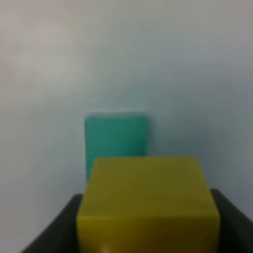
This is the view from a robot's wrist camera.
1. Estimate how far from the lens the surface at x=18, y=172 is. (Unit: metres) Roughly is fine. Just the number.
0.24
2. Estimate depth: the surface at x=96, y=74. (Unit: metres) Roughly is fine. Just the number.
0.23
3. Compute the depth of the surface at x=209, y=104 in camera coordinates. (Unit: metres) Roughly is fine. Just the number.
0.24
